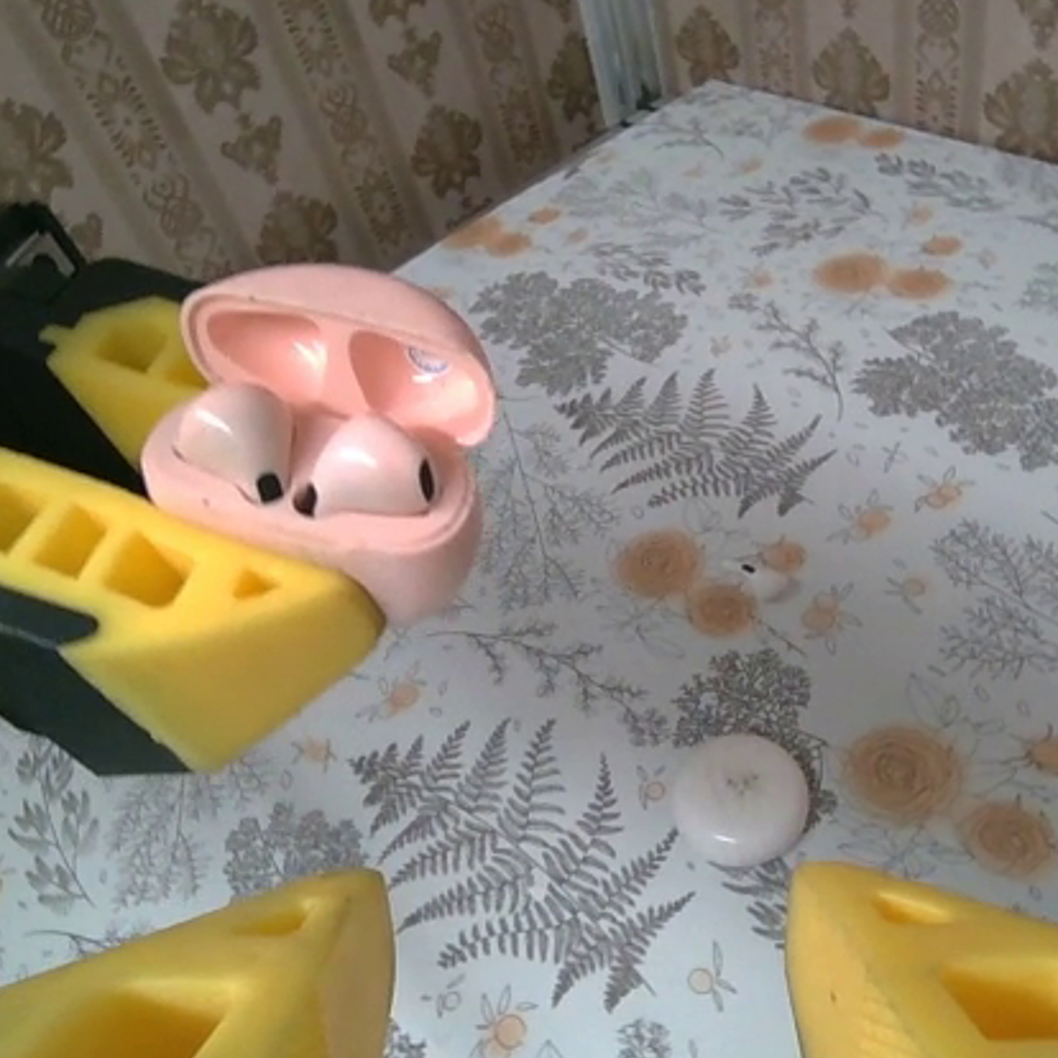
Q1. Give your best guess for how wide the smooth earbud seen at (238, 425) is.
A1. 0.015 m

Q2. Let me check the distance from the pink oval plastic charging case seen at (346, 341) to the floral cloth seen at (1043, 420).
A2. 0.417 m

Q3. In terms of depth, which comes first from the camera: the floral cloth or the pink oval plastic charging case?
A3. the pink oval plastic charging case

